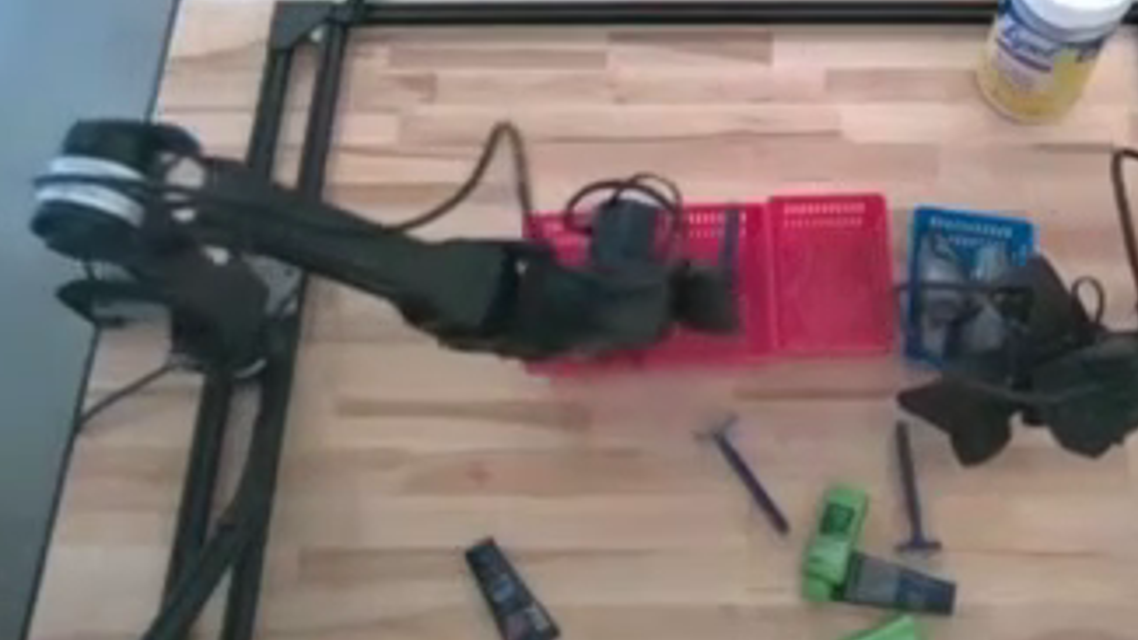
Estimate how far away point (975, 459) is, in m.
0.739
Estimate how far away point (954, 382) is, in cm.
73.9
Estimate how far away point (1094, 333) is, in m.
0.764
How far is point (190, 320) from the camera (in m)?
0.878
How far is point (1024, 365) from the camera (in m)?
0.779
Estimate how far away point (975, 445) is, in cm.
73.6
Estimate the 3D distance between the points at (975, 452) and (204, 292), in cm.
58.3
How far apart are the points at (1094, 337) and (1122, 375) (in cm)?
10.6
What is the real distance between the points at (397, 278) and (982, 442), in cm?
40.5
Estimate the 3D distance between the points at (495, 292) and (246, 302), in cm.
25.0
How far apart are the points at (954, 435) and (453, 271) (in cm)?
36.0
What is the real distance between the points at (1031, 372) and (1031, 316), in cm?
4.9
